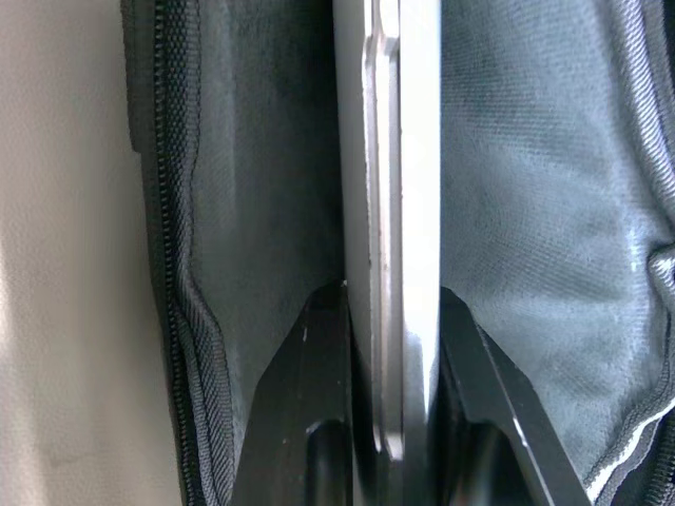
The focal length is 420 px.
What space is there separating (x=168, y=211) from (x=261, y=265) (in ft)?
0.07

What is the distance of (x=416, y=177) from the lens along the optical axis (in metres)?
0.06

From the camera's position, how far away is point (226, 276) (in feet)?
0.29

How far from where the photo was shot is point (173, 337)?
8.6 centimetres

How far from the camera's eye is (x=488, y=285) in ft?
0.31

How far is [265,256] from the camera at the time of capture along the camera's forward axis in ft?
0.30

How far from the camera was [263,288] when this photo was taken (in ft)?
0.30

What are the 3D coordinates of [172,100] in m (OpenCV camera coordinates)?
(-0.030, -0.028, 0.074)

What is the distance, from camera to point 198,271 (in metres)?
0.09

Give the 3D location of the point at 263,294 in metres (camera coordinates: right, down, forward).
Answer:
(-0.017, 0.009, 0.093)

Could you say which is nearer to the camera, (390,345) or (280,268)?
(390,345)

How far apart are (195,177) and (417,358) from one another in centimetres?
5.3

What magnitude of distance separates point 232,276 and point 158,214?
20mm

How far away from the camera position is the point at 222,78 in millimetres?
77

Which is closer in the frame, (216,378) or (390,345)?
(390,345)

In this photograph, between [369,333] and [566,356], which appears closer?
[369,333]

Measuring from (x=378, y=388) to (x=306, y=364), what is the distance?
0.01 meters

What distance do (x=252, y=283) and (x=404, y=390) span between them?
44 millimetres

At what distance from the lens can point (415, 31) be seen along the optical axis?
0.06 metres

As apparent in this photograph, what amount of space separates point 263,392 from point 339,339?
0.046 feet

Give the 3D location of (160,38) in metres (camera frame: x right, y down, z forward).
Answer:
(-0.031, -0.037, 0.071)
